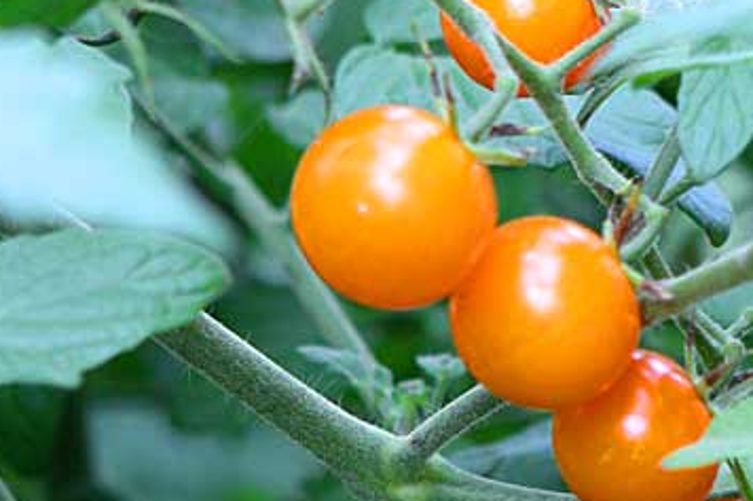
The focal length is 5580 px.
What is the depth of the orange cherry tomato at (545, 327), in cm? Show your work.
Opposite edges: (545, 216), (545, 413)
Physical size ≈ 2.4 cm
Size in the image = 413 - 216 = 197 px
Distance from the camera = focal length · physical size / size in the image = 5580 · 2.4 / 197 = 68.0 cm
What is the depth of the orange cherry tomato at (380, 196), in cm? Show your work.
Opposite edges: (289, 207), (496, 207)
Physical size ≈ 2.5 cm
Size in the image = 496 - 289 = 207 px
Distance from the camera = focal length · physical size / size in the image = 5580 · 2.5 / 207 = 67.4 cm
